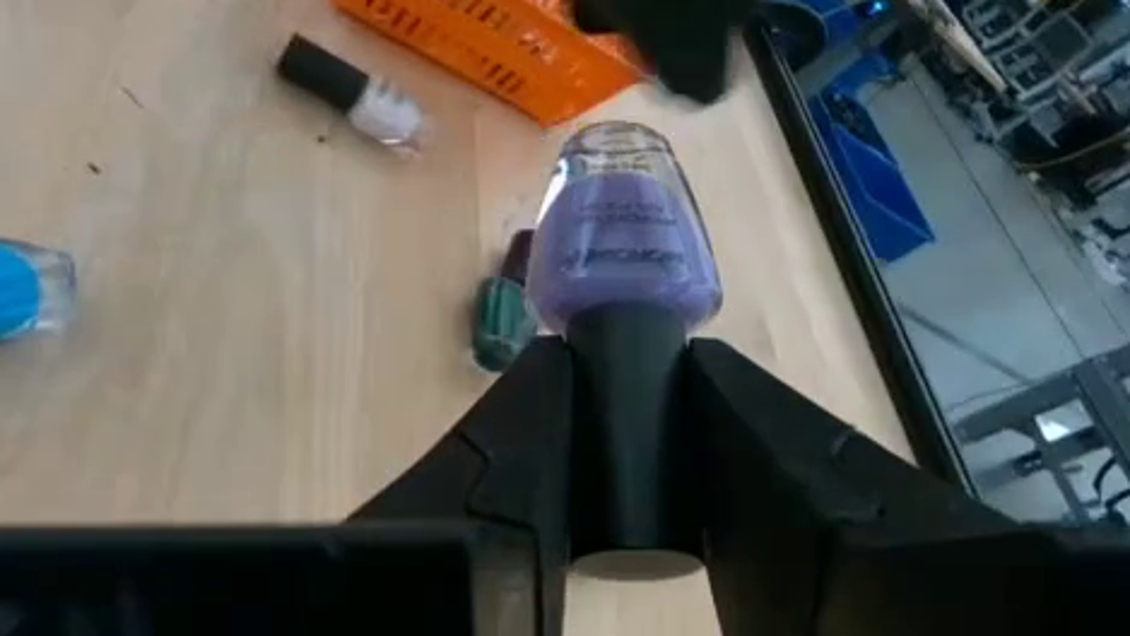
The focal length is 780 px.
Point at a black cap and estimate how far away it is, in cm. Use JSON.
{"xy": [312, 68], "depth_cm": 28.0}
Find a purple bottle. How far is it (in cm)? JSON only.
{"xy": [622, 244], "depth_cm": 10.0}
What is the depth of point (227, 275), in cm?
22.3
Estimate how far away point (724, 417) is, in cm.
8.2
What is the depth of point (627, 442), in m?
0.088
